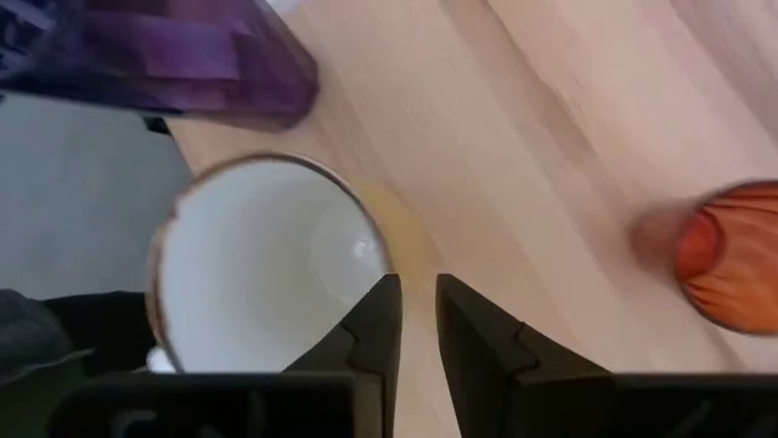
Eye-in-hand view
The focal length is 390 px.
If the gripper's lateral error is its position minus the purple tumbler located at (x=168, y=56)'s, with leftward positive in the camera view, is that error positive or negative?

Negative

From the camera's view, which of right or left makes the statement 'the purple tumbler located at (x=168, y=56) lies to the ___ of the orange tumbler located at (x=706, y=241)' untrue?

Right

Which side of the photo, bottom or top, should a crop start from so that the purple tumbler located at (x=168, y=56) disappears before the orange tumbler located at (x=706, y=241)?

Top

